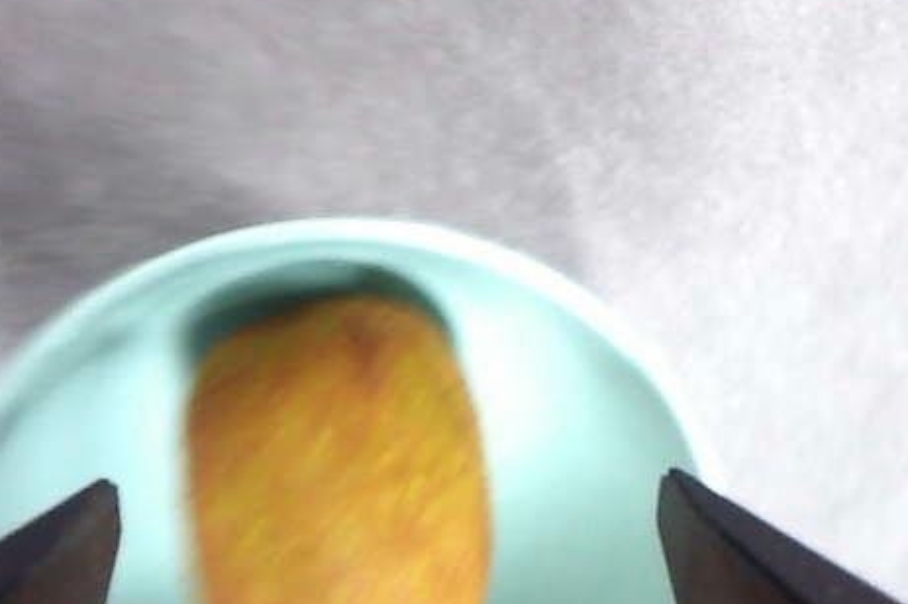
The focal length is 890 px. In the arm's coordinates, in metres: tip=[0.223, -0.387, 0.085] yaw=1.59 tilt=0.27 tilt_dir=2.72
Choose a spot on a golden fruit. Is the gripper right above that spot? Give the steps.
Golden fruit: pixel (342, 491)
Spot straight below the gripper: (384, 454)
Offset right in the image ≈ -0.007 m
Offset up in the image ≈ -0.005 m
Image right, in the arm's axes = (cos(yaw), sin(yaw)) = (cos(1.59), sin(1.59)) = (-0.019, 1.000)
Image up, in the arm's axes = (-sin(yaw), cos(yaw)) = (-1.000, -0.019)
Move = offset right * image right + offset up * image up = -0.007 * (-0.019, 1.000) + (-0.005) * (-1.000, -0.019) = (0.005, -0.007) m
New position = tip + move = (0.223, -0.387) + (0.005, -0.007) = (0.228, -0.394) m
Distance to move = sqrt(0.005^2 + (-0.007)^2) = 0.009 m
Lined up (within 0.02 m)? 0.009 < 0.02, so yes
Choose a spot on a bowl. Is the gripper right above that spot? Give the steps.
Bowl: pixel (595, 601)
Spot straight below the gripper: (384, 454)
Offset right in the image ≈ 0.050 m
Offset up in the image ≈ -0.047 m
Image right, in the arm's axes = (cos(yaw), sin(yaw)) = (cos(1.59), sin(1.59)) = (-0.019, 1.000)
Image up, in the arm's axes = (-sin(yaw), cos(yaw)) = (-1.000, -0.019)
Move = offset right * image right + offset up * image up = 0.050 * (-0.019, 1.000) + (-0.047) * (-1.000, -0.019) = (0.046, 0.051) m
New position = tip + move = (0.223, -0.387) + (0.046, 0.051) = (0.269, -0.336) m
Distance to move = sqrt(0.046^2 + 0.051^2) = 0.069 m
Lined up (within 0.02 m)? 0.069 >= 0.02, so no
